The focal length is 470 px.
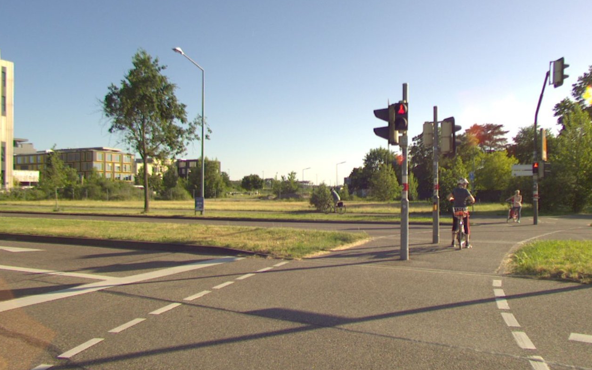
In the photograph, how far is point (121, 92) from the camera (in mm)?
31483

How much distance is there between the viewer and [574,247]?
9675mm

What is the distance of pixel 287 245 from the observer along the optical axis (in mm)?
11441

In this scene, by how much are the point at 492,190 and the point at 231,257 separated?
7679cm

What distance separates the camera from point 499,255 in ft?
32.1

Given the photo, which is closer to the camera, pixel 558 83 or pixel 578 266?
pixel 578 266

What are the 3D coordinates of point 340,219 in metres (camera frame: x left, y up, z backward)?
(-2.64, -1.96, -27.23)

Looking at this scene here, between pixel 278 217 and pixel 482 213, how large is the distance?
1390cm

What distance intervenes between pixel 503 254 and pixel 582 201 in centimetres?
2624

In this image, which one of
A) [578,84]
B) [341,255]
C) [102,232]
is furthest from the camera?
[578,84]

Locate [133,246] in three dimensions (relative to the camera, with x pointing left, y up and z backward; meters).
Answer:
(4.02, -1.49, -11.80)

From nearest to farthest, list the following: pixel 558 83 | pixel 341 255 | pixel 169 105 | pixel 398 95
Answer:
pixel 398 95 < pixel 341 255 < pixel 558 83 < pixel 169 105

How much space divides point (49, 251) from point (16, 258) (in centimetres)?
99

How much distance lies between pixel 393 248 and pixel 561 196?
75.8 feet

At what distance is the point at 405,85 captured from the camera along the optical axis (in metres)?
9.34

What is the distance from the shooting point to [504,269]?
8.12 meters

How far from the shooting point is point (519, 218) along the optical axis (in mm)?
24011

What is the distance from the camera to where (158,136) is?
35381mm

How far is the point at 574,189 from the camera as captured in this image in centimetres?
3095

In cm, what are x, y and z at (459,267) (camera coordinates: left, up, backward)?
(-300, -147, -841)

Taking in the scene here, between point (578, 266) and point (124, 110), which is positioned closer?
point (578, 266)

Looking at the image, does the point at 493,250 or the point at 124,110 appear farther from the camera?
the point at 124,110

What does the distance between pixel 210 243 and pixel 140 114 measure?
890 inches
